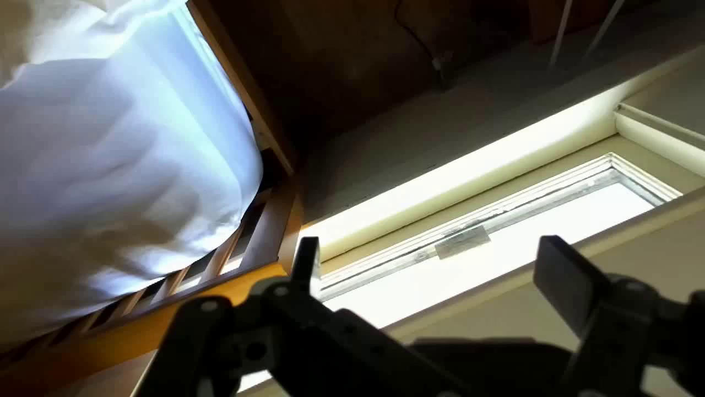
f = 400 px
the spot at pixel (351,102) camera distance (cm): 139.8
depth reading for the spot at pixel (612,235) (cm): 59.8
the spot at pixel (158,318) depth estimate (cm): 65.3
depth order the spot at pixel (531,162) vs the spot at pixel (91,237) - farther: spot at pixel (531,162)
